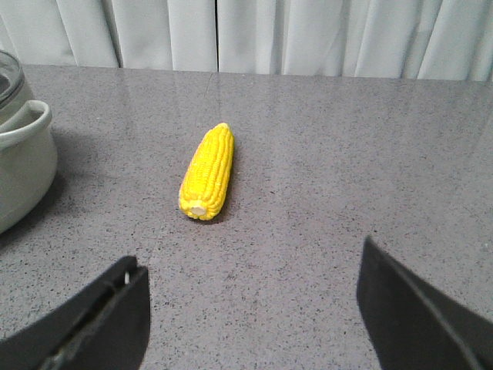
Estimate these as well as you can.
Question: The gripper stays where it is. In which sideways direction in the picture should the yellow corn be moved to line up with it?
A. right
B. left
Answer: A. right

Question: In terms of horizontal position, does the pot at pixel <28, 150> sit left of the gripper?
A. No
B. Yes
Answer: B. Yes

